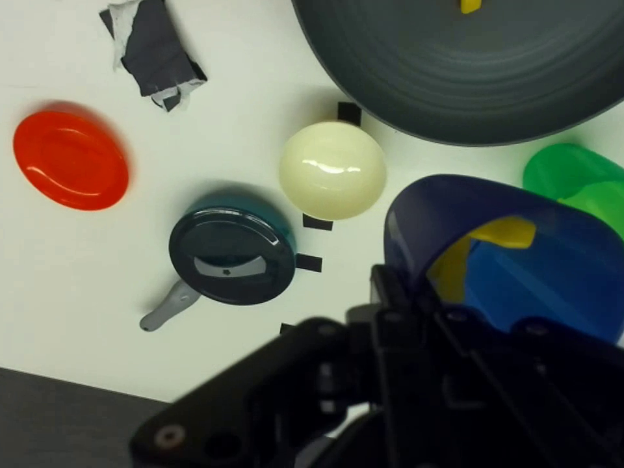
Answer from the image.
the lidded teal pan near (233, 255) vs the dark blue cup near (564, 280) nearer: The dark blue cup
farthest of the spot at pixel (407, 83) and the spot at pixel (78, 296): The spot at pixel (78, 296)
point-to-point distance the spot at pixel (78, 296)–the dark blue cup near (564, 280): 48 centimetres
